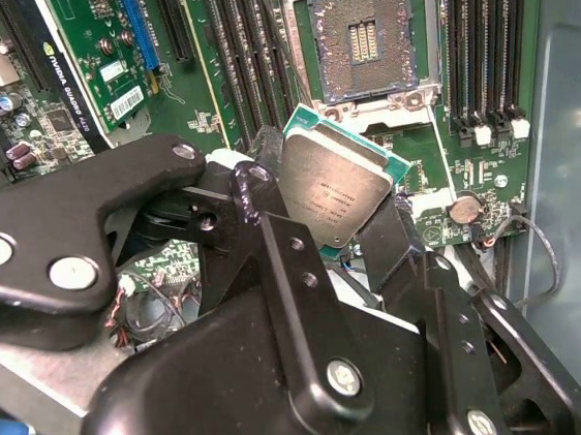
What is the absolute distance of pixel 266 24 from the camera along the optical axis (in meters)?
0.208

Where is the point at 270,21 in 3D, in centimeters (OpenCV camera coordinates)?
(-1.0, -10.1, 20.6)

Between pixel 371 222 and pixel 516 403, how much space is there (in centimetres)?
7.3

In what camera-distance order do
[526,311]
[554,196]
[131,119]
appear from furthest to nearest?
[526,311] → [554,196] → [131,119]

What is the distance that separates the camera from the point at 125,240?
9.9 cm

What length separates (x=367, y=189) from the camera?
14.5cm

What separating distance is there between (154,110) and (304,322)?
8.01 inches

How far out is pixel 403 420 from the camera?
70 mm

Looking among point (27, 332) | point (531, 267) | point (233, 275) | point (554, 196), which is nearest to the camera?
point (27, 332)

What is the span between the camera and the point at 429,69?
0.217m

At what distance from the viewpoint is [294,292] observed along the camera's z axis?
7.3 cm

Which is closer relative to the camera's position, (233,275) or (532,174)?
(233,275)

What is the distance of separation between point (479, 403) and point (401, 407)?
0.57 inches

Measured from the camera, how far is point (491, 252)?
30.0cm

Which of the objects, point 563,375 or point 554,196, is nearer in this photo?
point 563,375

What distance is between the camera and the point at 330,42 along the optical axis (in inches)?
8.29

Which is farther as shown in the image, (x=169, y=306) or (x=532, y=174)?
(x=169, y=306)

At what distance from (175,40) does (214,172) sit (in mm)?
130

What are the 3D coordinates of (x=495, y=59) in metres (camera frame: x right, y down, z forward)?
(0.110, -0.085, 0.212)

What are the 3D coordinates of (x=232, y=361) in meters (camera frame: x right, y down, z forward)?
(-0.009, 0.022, 0.064)

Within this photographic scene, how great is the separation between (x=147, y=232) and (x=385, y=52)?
0.167 meters

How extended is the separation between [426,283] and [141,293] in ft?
0.847

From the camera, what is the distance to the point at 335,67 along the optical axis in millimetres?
217
